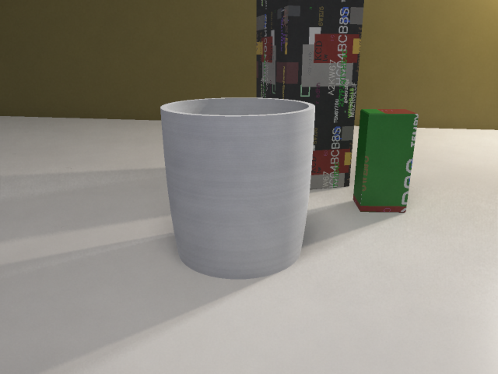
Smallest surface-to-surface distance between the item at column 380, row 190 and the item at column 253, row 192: 7 centimetres
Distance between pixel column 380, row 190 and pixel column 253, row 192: 15 centimetres
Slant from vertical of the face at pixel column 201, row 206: 2 degrees
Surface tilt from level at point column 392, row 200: 90 degrees
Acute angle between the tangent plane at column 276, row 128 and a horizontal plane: 90 degrees
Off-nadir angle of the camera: 72 degrees
